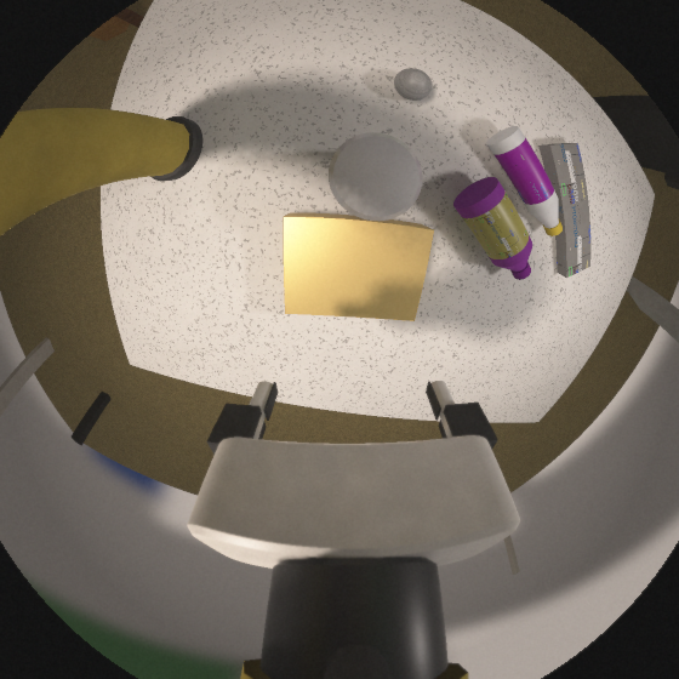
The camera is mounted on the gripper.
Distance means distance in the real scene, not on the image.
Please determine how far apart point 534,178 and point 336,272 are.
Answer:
Approximately 276 millimeters
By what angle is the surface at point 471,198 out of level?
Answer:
Approximately 89 deg
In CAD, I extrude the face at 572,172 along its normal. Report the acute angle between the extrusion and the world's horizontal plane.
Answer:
Approximately 90 deg
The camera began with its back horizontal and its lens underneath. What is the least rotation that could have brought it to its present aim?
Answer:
Approximately 34 deg
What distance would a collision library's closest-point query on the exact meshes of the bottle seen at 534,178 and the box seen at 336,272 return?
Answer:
Approximately 139 millimeters
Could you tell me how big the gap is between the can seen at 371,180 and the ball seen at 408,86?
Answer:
Approximately 82 millimeters
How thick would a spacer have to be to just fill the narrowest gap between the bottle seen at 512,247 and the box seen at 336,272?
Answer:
Approximately 42 millimeters
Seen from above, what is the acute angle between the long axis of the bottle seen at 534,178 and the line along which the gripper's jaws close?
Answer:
Approximately 43 deg
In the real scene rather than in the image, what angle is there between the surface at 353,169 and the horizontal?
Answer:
Approximately 0 deg
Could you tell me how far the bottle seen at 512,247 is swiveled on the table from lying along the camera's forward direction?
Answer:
Approximately 47 deg
